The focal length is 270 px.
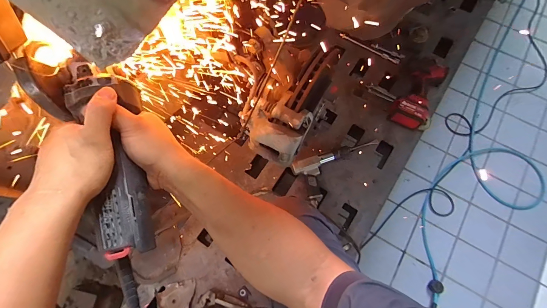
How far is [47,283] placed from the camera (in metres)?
0.225

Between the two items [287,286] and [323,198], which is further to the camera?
[323,198]

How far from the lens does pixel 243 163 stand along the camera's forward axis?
40.28 inches

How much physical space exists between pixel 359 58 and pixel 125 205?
3.864 feet

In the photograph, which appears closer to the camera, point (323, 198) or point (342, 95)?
point (323, 198)

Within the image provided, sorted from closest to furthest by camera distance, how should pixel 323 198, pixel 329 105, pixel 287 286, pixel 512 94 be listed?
pixel 287 286, pixel 323 198, pixel 329 105, pixel 512 94

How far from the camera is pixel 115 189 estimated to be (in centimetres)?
30.0

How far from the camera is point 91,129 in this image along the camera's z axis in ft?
0.895

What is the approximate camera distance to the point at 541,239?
1.574m

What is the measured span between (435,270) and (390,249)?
25.8 centimetres

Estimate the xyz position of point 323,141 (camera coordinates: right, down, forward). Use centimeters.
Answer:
(19.6, -4.8, 104.3)

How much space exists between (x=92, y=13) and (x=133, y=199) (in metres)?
0.231

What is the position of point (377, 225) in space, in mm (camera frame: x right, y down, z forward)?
(595, 409, 1523)

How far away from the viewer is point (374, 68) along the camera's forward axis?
1203mm

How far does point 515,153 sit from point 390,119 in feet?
4.827

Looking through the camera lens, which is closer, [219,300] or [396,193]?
[219,300]

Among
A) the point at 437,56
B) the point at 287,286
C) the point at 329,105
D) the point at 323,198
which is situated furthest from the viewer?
the point at 437,56

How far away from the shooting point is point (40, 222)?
231 millimetres

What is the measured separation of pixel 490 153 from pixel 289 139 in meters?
1.954

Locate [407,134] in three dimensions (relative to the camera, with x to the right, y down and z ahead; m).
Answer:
(0.527, -0.078, 1.048)

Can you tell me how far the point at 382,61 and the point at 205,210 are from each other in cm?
113.2

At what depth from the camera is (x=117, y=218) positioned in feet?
0.969

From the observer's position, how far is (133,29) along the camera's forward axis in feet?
0.422
